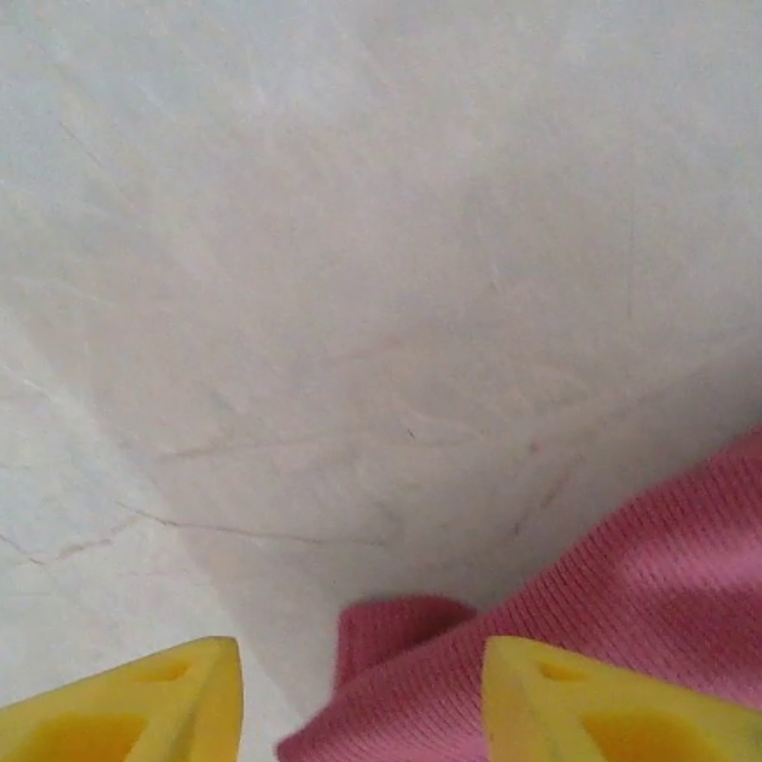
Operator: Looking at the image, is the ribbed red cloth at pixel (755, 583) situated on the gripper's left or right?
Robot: right
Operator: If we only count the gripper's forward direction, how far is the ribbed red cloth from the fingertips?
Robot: about 2.0 centimeters
